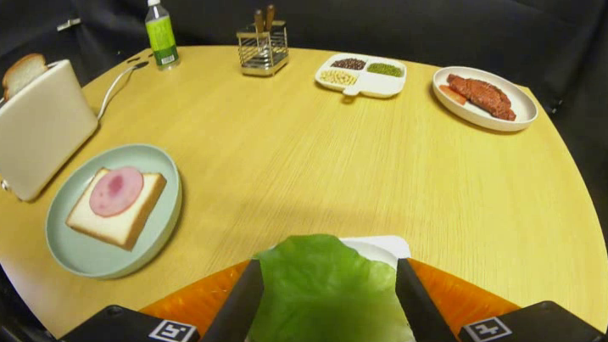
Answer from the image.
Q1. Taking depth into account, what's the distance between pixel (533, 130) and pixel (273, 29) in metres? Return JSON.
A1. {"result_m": 0.563}

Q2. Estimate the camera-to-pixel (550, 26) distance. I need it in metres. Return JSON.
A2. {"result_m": 0.402}

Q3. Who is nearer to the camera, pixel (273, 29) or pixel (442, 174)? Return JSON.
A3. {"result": "pixel (442, 174)"}

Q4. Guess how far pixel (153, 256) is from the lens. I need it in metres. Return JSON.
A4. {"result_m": 0.239}

